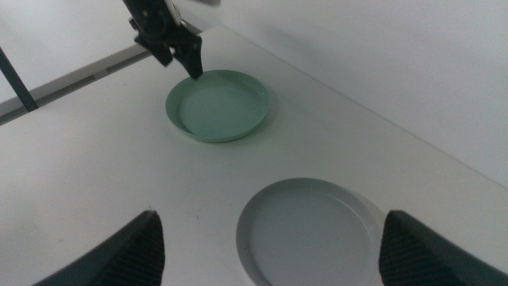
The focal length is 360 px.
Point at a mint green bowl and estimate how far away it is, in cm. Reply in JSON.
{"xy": [217, 104], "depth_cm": 67.3}
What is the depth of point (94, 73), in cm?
76.3
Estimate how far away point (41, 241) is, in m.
0.477
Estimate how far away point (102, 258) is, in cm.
8.5
